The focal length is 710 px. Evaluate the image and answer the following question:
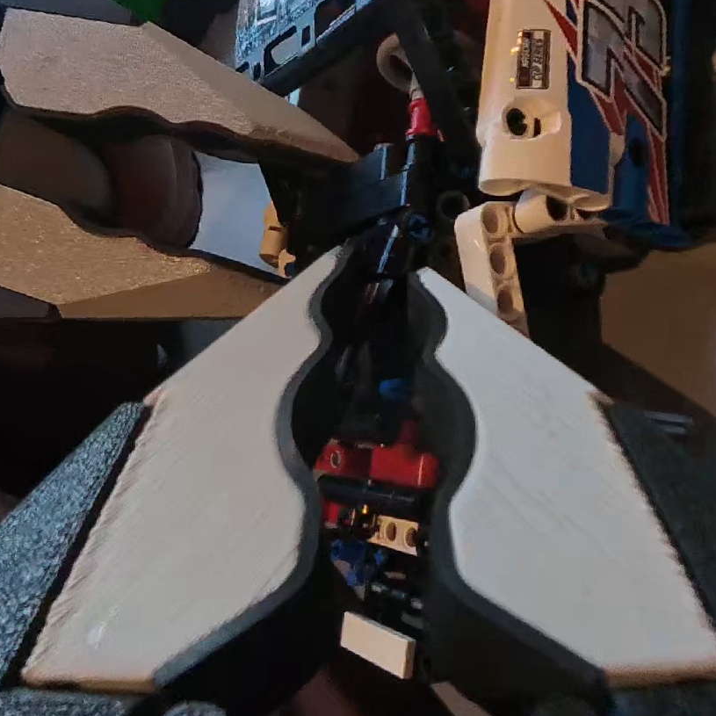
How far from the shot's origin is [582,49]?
12.9 cm

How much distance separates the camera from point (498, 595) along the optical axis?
0.232ft

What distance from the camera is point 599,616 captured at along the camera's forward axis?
6.8 cm

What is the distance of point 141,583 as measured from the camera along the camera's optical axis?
73 millimetres

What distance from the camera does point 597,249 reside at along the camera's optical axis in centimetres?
15.2

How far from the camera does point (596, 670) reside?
6.4cm

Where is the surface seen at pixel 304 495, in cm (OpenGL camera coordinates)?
(-0.6, -1.6, -8.2)

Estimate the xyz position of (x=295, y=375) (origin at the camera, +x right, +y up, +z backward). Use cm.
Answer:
(-0.9, -0.2, -10.1)

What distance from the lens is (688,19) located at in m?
0.146

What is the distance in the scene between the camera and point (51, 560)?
75 millimetres

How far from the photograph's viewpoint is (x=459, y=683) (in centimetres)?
7.7
